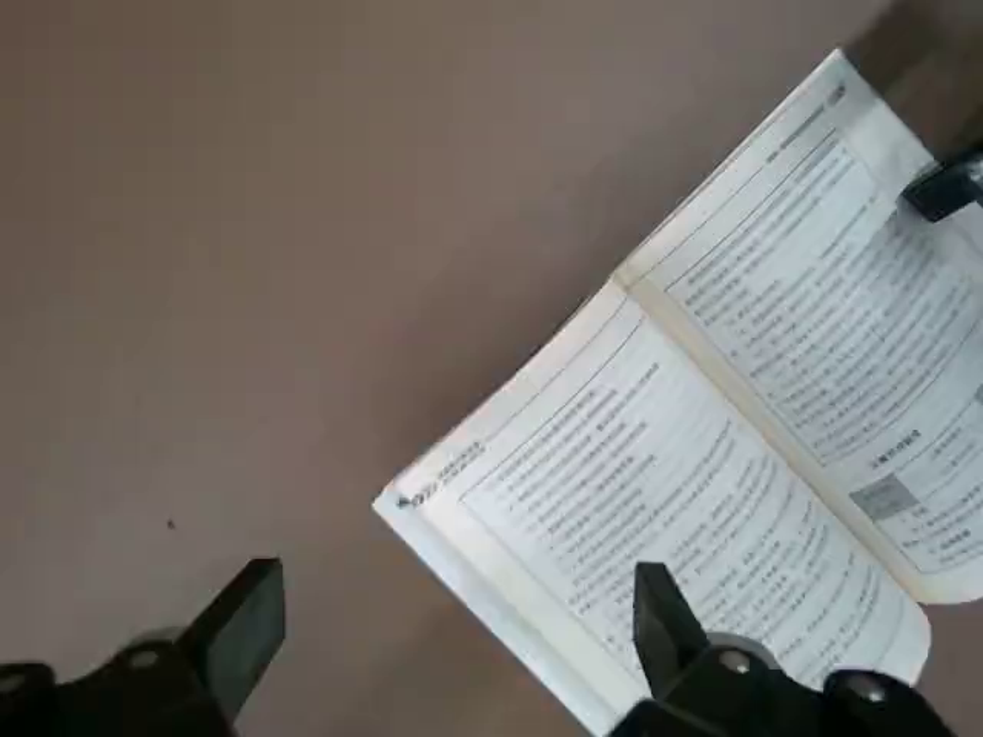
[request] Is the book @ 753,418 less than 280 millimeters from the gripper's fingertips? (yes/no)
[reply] Yes
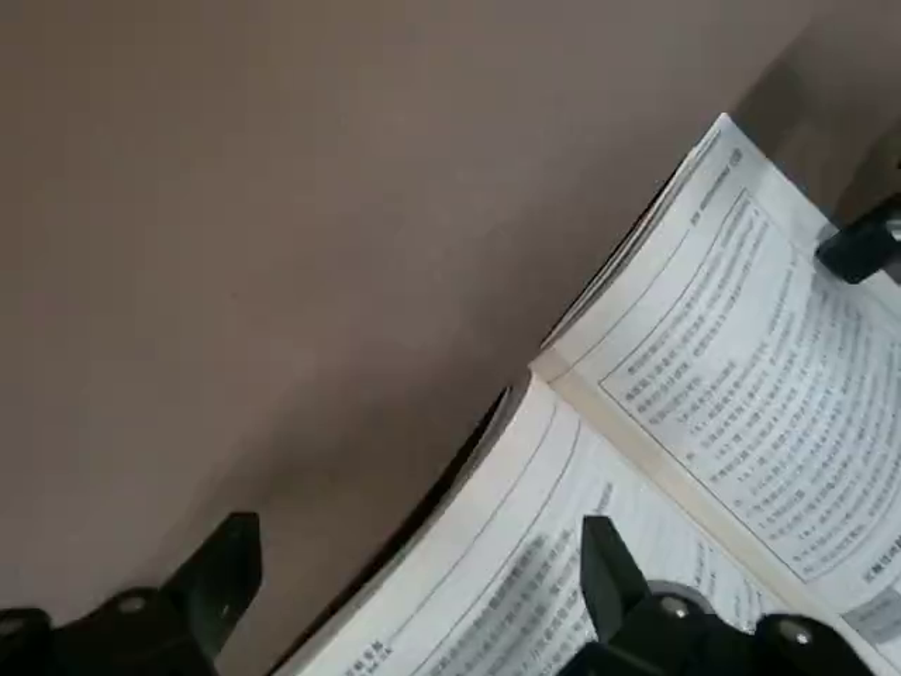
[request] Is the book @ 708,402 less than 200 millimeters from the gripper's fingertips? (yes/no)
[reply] Yes
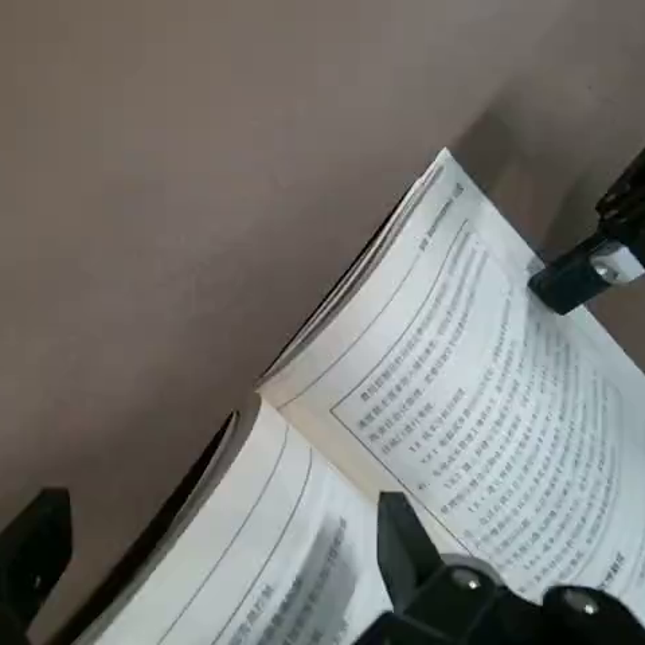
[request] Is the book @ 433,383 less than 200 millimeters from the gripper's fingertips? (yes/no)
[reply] Yes
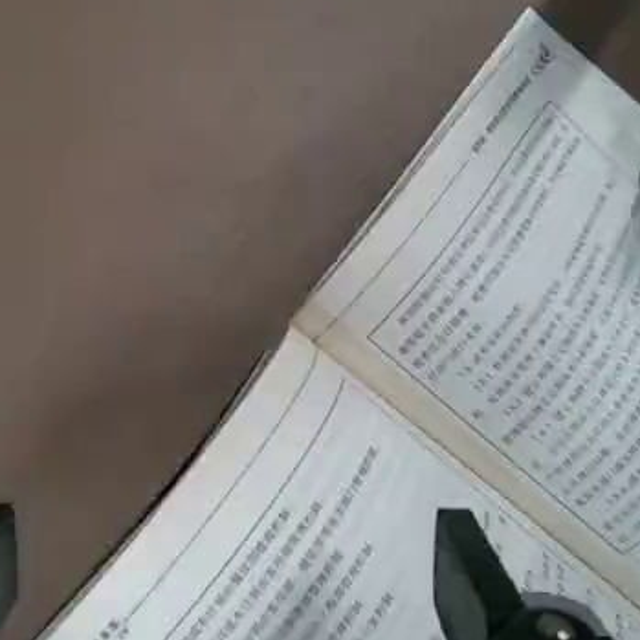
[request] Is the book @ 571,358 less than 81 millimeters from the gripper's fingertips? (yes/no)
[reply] No
